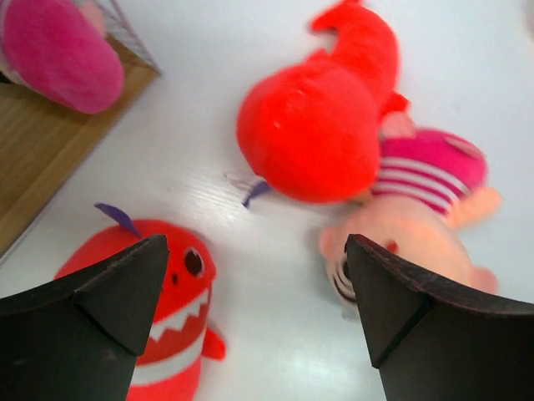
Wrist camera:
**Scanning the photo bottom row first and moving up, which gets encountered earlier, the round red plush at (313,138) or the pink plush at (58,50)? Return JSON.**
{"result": "the round red plush"}

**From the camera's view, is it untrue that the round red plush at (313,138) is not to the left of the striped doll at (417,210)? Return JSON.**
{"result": "yes"}

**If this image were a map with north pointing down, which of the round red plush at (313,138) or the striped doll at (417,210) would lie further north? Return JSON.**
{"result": "the striped doll"}

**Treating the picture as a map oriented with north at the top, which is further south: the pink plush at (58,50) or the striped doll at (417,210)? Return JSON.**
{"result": "the striped doll"}

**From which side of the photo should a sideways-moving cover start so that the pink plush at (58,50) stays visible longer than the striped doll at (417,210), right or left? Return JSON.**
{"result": "right"}

